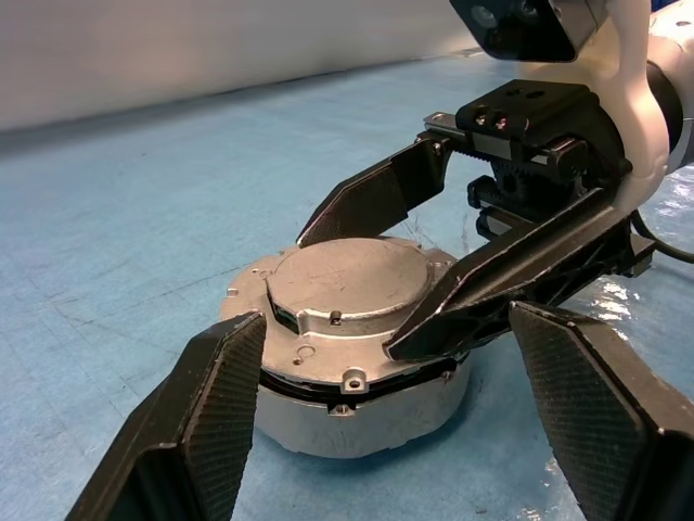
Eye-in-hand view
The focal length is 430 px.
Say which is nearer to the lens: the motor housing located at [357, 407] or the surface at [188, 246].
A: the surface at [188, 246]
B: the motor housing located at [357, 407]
B: the motor housing located at [357, 407]
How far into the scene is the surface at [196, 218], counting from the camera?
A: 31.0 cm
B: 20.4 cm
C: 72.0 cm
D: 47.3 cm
A: 31.0 cm
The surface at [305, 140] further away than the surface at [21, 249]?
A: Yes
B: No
A: Yes
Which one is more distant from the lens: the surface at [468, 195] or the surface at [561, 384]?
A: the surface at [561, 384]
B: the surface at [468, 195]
B: the surface at [468, 195]
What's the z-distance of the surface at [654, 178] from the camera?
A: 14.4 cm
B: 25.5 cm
A: 14.4 cm
